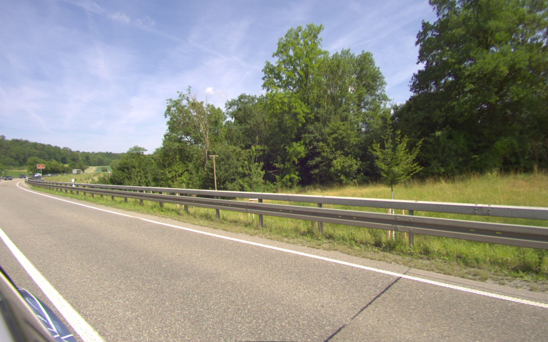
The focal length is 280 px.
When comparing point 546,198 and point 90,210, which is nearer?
point 90,210

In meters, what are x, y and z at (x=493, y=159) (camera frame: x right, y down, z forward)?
(18.87, -0.90, 24.07)

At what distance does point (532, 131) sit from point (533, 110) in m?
2.48

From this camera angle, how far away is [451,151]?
26.4m

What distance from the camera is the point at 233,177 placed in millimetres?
39623

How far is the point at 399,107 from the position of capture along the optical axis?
42890mm

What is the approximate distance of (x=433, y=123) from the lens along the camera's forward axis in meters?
28.8

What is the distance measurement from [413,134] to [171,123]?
38310mm

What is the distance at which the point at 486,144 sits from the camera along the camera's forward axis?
25.6m

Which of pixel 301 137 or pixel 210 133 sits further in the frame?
pixel 210 133

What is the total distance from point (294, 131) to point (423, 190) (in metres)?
19.5

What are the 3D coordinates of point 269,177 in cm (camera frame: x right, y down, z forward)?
(-4, 113, 4670)

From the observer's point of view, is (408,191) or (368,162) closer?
(408,191)

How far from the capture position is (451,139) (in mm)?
27368

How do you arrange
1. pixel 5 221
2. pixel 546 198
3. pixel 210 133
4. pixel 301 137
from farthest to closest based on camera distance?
pixel 210 133 > pixel 301 137 > pixel 546 198 > pixel 5 221

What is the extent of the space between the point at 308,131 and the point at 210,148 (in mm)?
15124

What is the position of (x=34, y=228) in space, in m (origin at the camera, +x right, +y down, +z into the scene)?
(-6.86, 1.65, 8.31)

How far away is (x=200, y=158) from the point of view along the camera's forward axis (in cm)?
4483

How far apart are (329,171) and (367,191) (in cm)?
677

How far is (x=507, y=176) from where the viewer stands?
23.2m

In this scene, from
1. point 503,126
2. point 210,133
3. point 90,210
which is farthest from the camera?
point 210,133

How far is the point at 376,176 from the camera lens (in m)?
32.1

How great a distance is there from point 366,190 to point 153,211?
75.7 feet
